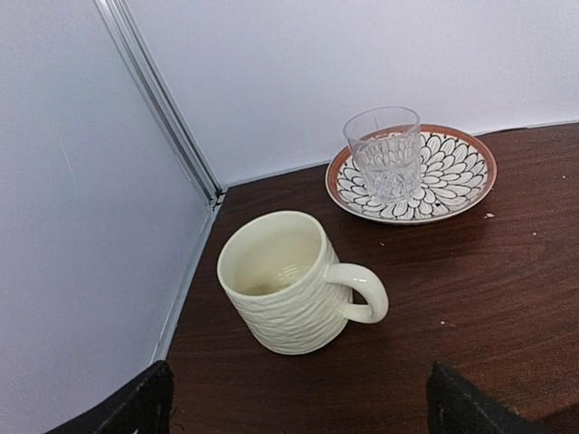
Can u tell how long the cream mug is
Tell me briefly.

Around 12.2 cm, longest side.

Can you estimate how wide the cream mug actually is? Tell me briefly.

Looks like 8.6 cm.

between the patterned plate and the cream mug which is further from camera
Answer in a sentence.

The patterned plate, it's more distant.

